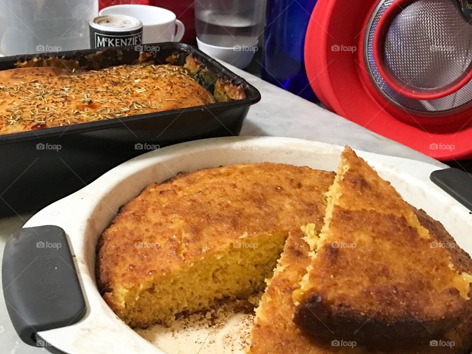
Q1. How big is the white mug along its longest side?
A: 7 inches B: 5 inches
A1. B

Q2. distance camera the white mug
A: 38 inches B: 26 inches C: 54 inches D: 18 inches
A2. A

